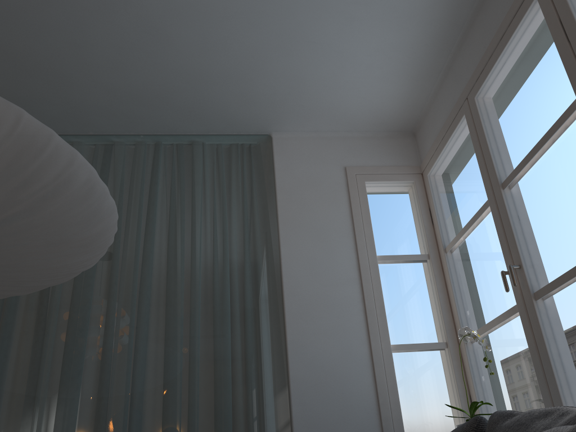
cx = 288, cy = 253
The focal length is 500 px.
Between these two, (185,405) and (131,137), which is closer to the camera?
(185,405)

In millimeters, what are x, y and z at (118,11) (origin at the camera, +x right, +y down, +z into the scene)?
(-786, -1124, 2312)

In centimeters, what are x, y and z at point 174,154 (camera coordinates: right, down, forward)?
(-70, -61, 308)

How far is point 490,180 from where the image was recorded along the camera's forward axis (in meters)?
2.35

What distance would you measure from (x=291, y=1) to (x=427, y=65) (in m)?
0.88

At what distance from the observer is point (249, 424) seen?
2.45 m

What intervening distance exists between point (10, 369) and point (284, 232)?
5.22ft

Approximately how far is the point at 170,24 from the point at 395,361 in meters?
28.6

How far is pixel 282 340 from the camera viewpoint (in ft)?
8.68

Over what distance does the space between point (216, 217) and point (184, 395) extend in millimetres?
1021

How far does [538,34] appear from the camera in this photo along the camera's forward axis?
98.7 feet

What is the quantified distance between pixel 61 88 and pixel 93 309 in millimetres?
1221

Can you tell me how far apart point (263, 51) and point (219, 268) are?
3.86 ft

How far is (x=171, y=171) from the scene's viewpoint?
3024 mm

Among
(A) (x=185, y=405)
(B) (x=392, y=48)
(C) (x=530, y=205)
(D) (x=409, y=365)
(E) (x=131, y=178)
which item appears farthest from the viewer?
(D) (x=409, y=365)

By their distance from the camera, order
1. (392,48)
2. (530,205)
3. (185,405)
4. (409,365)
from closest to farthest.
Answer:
(185,405) → (392,48) → (530,205) → (409,365)

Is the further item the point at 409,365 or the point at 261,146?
the point at 409,365

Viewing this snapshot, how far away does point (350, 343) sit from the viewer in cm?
267

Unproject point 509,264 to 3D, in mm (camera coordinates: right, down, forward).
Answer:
(943, 48, 2113)

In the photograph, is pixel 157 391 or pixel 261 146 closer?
pixel 157 391

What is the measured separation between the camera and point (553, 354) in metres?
17.3

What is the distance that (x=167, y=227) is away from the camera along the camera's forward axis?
2863 mm

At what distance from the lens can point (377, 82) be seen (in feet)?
9.35
